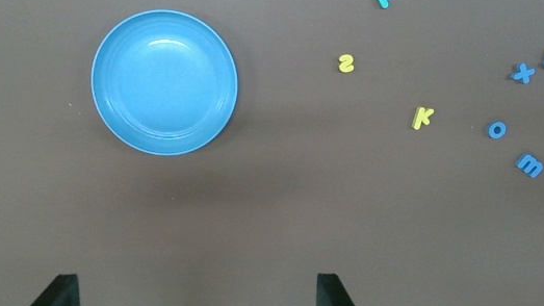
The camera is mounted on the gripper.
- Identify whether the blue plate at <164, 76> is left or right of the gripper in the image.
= left
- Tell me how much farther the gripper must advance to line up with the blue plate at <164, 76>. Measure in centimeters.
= 40.5
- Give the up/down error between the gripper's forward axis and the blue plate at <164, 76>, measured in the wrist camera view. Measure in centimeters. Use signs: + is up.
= 10.2
